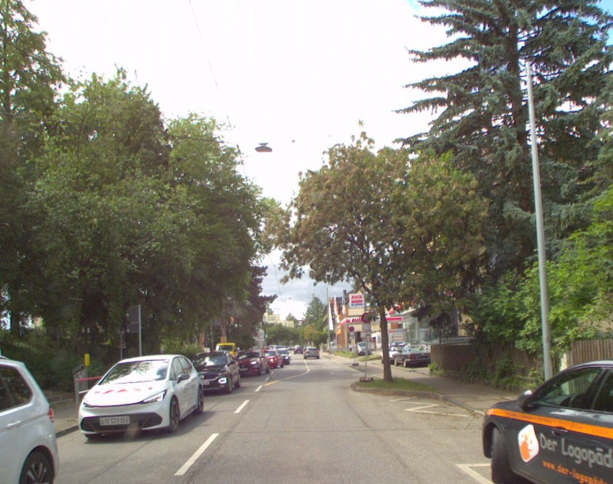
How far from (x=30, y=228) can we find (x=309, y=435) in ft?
50.4

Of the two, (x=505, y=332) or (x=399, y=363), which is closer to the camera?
(x=505, y=332)

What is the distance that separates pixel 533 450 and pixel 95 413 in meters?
7.52

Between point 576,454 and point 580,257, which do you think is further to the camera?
point 580,257

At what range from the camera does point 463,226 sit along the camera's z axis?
1696 cm

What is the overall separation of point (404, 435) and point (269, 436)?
7.29ft

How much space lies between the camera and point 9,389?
15.1ft

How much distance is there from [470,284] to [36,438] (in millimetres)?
20017

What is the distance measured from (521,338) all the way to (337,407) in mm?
5352

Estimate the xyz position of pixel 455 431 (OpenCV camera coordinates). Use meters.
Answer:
(2.59, 3.23, 8.50)

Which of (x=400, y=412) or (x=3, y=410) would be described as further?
(x=400, y=412)

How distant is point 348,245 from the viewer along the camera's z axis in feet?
60.4

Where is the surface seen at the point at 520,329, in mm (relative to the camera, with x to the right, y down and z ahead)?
(5767, 2351, 13768)

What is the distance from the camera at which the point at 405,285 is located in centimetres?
1585

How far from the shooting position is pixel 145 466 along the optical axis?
6.05m

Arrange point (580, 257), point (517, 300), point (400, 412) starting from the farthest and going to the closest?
point (517, 300) → point (580, 257) → point (400, 412)

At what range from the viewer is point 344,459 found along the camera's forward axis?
252 inches

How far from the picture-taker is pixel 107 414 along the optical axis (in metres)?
8.84

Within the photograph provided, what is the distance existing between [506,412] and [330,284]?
1682 cm

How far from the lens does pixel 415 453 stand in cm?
674

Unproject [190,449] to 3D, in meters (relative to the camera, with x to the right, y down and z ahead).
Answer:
(-1.71, 2.99, 7.04)

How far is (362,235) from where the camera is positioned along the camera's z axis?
62.9 ft

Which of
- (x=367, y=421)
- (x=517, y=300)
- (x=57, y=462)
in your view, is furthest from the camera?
(x=517, y=300)
